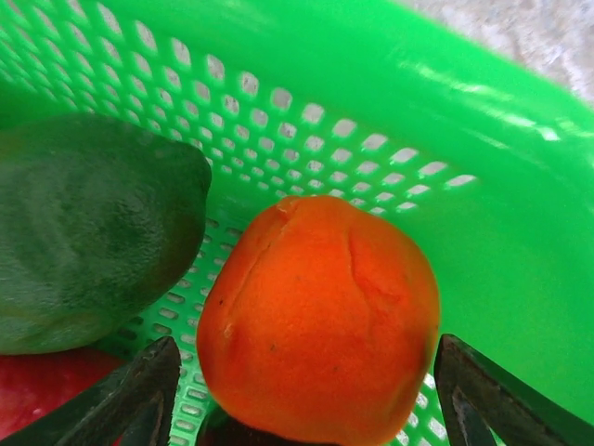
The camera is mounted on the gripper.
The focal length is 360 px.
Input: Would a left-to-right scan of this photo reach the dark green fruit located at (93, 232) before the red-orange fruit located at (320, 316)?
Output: yes
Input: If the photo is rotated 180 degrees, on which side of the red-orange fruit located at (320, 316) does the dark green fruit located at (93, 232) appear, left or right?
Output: right
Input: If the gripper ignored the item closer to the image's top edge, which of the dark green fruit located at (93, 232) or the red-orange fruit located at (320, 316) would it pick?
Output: the red-orange fruit
